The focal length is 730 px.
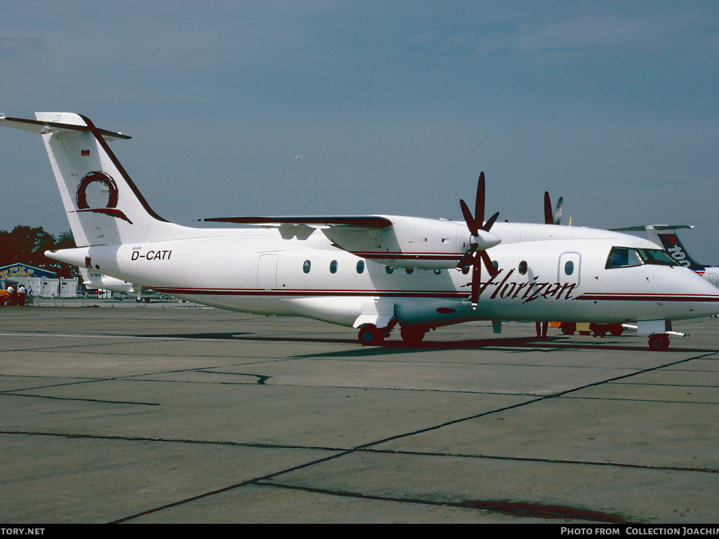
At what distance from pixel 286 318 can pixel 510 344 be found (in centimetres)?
2936

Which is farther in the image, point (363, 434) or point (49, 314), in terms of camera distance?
point (49, 314)

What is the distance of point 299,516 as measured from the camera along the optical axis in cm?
568

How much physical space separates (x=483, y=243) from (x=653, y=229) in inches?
547

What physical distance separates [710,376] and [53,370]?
13.8m

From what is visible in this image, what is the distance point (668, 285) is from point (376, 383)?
1154 centimetres

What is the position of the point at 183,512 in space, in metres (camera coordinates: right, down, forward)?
(-1.40, 1.94, 5.84)

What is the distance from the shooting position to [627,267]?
21.7 meters

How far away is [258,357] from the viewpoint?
739 inches

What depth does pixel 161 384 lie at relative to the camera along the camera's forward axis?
13494 millimetres

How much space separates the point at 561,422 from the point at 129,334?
2248 centimetres

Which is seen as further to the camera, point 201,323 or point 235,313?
point 235,313

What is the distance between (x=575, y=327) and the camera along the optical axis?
31.8 metres

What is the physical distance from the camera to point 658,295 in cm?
2126

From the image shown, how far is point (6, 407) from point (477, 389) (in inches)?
301

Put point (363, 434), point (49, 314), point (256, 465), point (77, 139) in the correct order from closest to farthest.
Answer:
point (256, 465) → point (363, 434) → point (77, 139) → point (49, 314)

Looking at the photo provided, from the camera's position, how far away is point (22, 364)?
1680cm

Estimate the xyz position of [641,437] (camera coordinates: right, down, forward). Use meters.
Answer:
(3.40, 2.02, 8.80)

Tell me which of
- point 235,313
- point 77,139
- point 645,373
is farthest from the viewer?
point 235,313

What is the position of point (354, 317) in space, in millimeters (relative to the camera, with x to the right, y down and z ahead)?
(-152, 1591, 24125)

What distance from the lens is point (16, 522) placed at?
18.2ft

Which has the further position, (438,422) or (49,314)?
(49,314)

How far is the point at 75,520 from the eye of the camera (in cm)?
561
